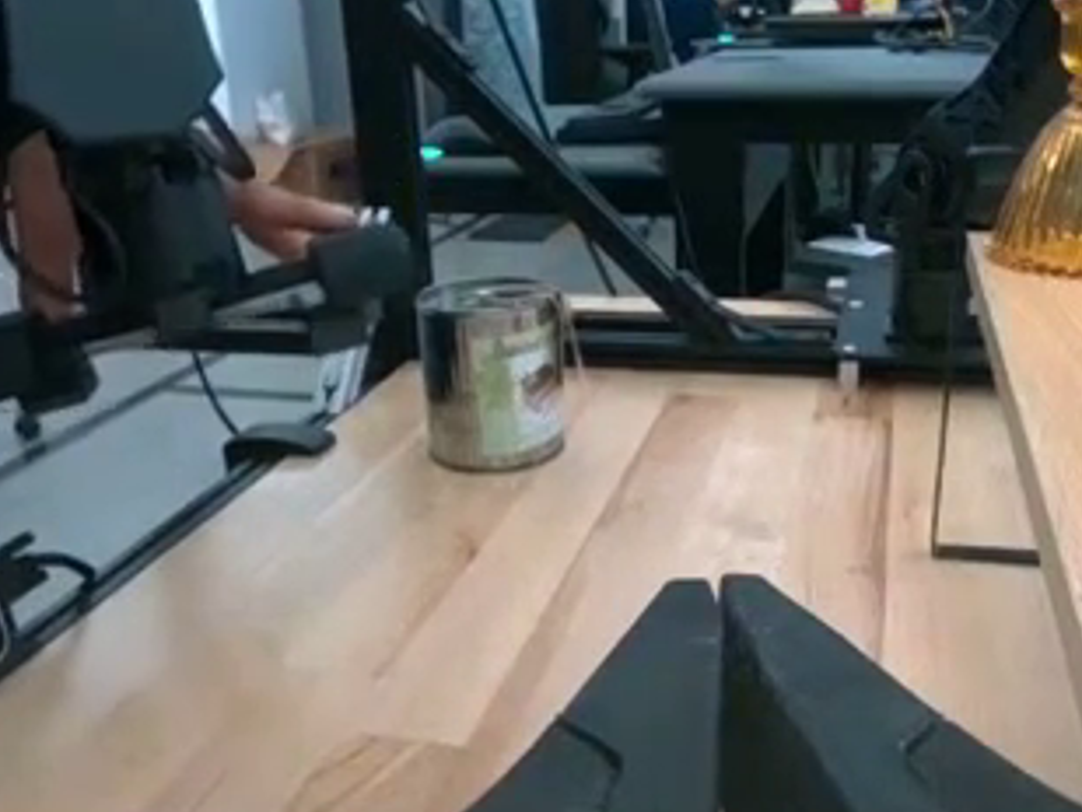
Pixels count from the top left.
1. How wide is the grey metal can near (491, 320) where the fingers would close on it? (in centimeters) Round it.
8 centimeters
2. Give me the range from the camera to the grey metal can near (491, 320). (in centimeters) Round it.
59 centimeters
